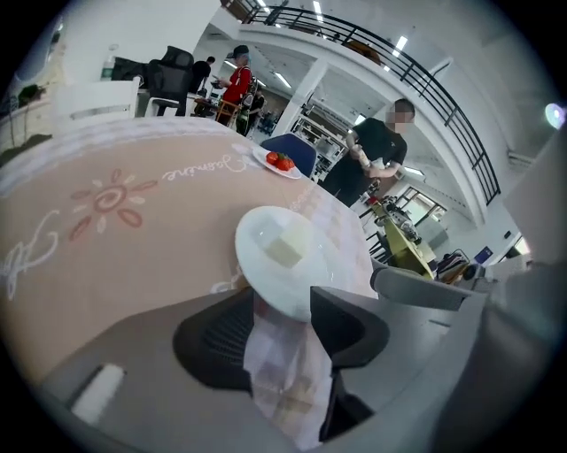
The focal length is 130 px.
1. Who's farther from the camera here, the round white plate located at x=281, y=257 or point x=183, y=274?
The round white plate located at x=281, y=257.
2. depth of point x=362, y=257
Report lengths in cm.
Approximately 24.3 centimetres.
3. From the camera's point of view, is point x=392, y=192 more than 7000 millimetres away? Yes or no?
No.
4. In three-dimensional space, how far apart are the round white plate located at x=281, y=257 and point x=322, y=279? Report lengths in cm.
Approximately 6.1 centimetres.
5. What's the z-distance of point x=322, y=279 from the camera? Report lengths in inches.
Approximately 6.0 inches.
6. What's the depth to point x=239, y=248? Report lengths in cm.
Approximately 11.7 centimetres.
